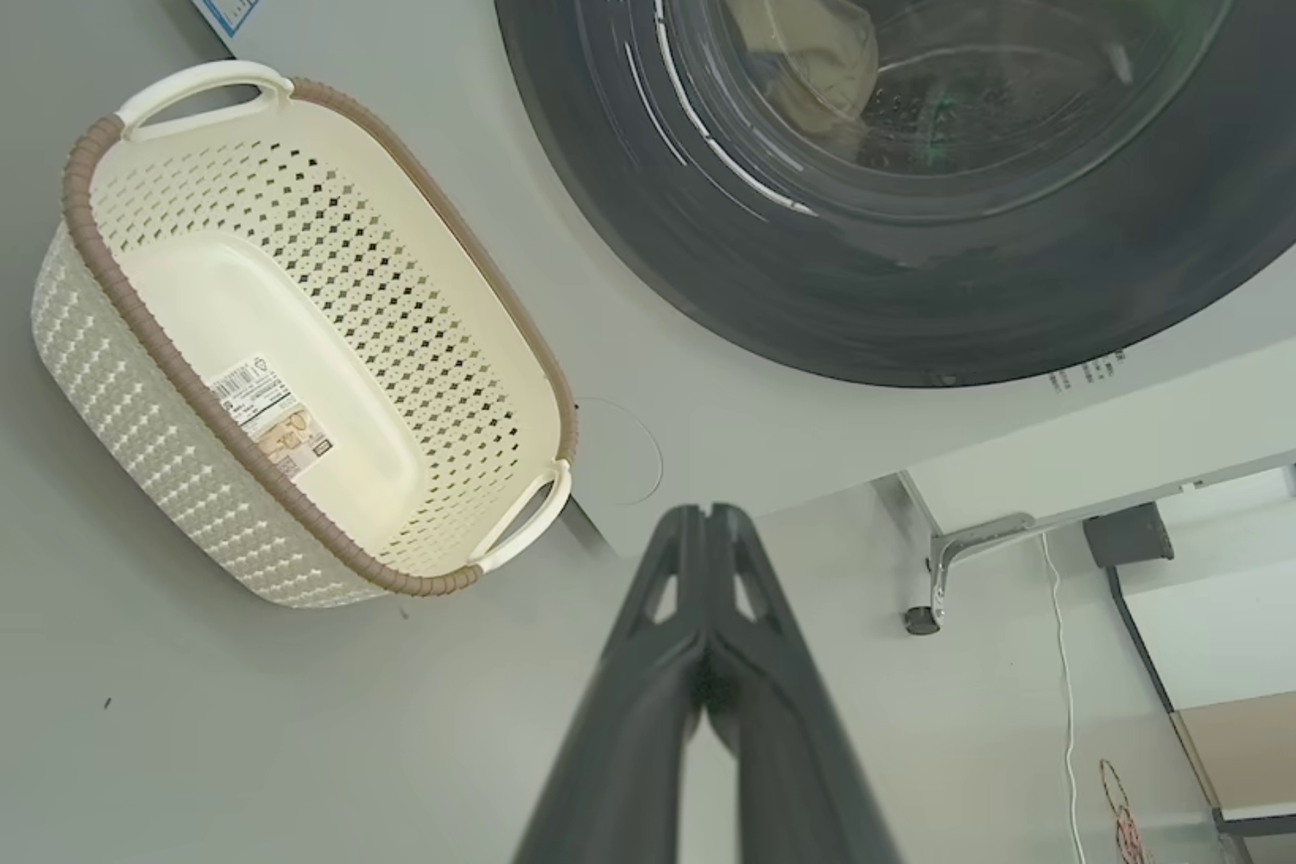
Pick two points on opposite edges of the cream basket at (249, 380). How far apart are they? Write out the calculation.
Real span ≈ 26.0 cm
Opposite edges: (128, 472), (461, 222)
Apparent span = √((461 − 128)² + (472 − 222)²) = 416 px
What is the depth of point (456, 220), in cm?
53.2
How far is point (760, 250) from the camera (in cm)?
50.1
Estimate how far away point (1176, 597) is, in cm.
374.2
